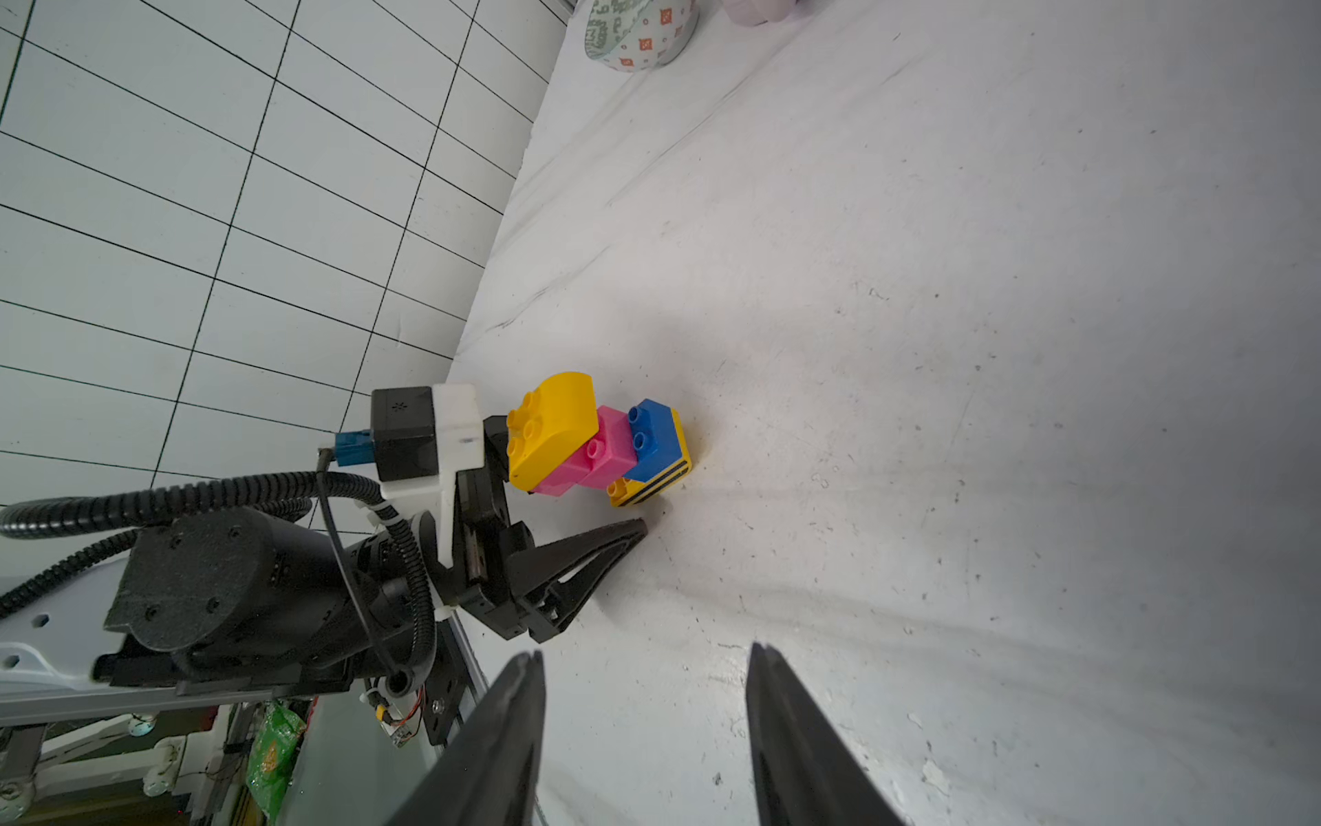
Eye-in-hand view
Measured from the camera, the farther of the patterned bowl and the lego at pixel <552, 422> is the patterned bowl.
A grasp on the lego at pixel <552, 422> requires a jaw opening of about 0.036 m.
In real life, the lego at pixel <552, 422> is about 0.055 m long.
